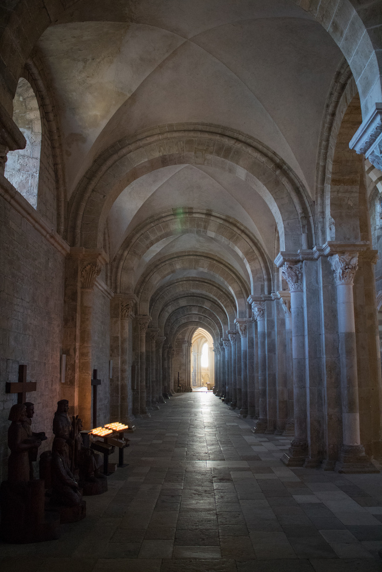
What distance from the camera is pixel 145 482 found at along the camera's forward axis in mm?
7695

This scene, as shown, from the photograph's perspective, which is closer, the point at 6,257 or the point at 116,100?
the point at 6,257

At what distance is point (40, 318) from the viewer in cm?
809

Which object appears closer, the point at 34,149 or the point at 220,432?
the point at 34,149

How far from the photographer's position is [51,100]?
8.91 metres

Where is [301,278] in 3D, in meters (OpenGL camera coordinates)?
(2.30, 0.15, -9.76)

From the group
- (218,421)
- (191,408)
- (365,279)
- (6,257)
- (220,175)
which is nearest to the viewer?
(6,257)

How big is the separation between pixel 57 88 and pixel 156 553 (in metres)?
8.02

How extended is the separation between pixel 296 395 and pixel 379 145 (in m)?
5.89

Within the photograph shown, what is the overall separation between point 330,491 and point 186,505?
2.27m

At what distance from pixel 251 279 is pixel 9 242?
10.4 m

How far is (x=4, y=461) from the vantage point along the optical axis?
6.21 metres

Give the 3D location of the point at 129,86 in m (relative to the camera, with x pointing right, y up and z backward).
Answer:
(-1.21, 3.94, -9.20)

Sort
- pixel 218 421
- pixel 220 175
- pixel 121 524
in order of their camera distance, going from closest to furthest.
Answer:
1. pixel 121 524
2. pixel 220 175
3. pixel 218 421

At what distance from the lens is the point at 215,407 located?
24672 millimetres

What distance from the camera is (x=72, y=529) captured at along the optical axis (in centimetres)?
537

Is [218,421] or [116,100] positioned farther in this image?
[218,421]

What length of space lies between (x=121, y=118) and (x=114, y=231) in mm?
5266

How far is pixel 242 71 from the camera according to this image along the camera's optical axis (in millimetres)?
8984

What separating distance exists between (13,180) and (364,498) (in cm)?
767

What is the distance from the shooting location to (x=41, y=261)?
324 inches

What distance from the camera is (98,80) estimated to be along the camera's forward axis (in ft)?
29.3

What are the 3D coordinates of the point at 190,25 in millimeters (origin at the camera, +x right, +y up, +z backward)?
(-5, 4454, -7992)
